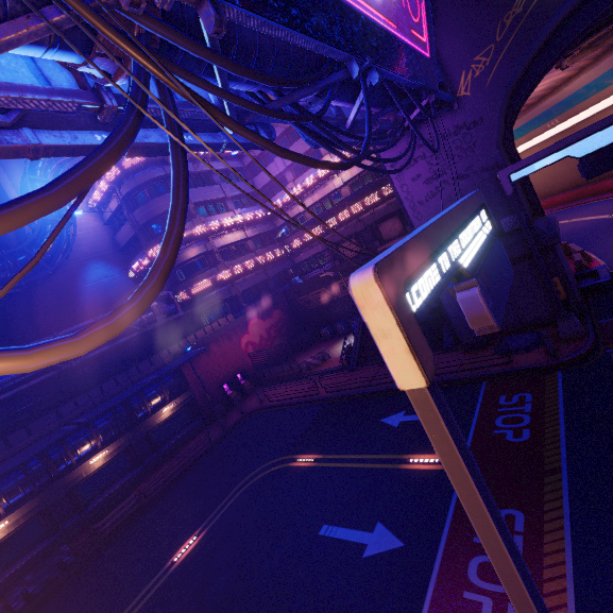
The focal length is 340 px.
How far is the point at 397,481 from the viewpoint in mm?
11338

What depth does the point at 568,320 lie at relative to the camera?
13.8 meters

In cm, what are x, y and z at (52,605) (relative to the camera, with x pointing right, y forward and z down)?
(-1052, 1412, 1234)

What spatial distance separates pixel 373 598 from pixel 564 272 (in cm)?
1423

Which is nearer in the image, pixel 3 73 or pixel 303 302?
pixel 3 73

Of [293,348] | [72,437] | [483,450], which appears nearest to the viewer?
[483,450]

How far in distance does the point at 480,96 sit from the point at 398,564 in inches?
672

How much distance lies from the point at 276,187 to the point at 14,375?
94.7ft

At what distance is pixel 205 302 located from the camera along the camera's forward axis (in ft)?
101

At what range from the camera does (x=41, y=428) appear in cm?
1906

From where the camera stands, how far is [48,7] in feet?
9.83

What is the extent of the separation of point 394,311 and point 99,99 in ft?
16.3

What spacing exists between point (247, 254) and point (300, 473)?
2455 cm

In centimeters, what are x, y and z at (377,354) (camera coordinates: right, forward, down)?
(460, 2222, 308)

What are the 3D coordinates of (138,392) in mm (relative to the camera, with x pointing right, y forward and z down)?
(-11511, 23174, 5873)

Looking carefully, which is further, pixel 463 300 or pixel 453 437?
pixel 463 300

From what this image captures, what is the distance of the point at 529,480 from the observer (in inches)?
359

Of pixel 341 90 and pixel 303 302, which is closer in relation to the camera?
pixel 341 90

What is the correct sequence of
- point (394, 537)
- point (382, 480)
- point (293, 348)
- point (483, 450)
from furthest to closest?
1. point (293, 348)
2. point (382, 480)
3. point (483, 450)
4. point (394, 537)

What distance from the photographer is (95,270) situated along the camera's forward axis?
32.0 m

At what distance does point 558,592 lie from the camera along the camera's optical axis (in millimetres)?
6663

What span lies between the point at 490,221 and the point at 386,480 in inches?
360

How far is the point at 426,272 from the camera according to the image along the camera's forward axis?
3.37 meters
